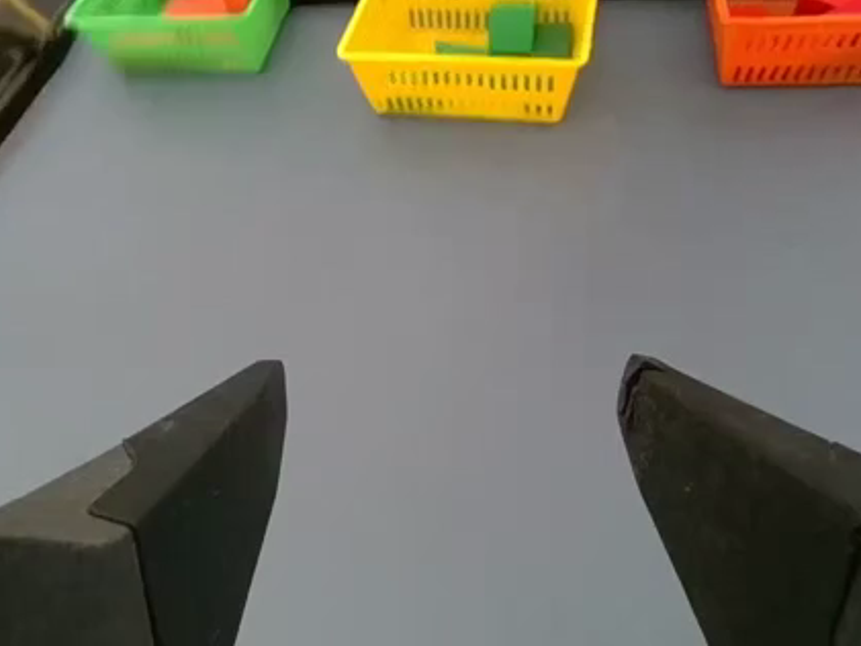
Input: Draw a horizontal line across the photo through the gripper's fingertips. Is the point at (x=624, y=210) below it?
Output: no
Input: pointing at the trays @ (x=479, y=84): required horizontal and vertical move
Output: right 42 millimeters / up 32 millimeters
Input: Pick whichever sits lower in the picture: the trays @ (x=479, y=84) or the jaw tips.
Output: the jaw tips
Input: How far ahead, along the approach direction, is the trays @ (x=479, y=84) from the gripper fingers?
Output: ~326 millimeters
